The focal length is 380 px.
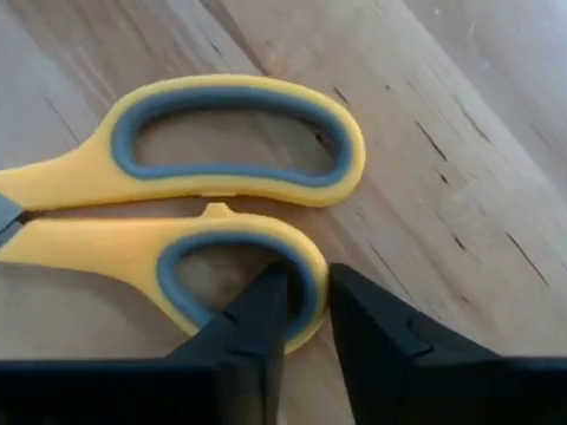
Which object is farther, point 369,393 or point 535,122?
point 535,122

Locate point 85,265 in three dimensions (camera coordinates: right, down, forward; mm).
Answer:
(-48, 13, 92)

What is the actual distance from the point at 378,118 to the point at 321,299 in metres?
0.049

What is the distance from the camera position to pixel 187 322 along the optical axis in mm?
92

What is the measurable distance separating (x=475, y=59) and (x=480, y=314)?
6.8 cm

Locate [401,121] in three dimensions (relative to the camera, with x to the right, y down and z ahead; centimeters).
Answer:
(3.1, -2.4, 10.1)

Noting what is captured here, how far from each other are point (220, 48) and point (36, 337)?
0.286 feet

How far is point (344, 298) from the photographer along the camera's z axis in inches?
3.45

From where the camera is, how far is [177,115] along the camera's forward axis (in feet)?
0.316

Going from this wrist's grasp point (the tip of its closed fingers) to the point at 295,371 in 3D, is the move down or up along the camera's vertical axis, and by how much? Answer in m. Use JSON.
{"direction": "down", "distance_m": 0.023}

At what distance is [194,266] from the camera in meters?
0.098

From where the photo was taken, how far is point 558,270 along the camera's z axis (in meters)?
0.105

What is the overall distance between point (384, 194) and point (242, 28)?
56 mm

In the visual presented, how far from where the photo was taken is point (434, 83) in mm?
101

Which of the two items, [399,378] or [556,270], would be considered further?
[556,270]

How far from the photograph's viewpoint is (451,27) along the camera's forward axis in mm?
101

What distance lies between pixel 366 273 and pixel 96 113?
0.081 m

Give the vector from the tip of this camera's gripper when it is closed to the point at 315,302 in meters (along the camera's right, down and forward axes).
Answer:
(0.000, 0.003, -0.015)

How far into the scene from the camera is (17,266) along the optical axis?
0.095 meters

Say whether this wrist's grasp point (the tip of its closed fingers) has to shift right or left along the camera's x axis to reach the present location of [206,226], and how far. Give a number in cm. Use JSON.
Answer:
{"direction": "left", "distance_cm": 2.7}

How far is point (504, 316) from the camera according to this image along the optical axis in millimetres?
104

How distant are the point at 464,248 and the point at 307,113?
0.055 m

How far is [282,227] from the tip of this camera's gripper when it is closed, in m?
0.024

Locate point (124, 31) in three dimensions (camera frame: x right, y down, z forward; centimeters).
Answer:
(-4.0, -4.6, 9.5)

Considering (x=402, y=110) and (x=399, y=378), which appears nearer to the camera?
(x=399, y=378)
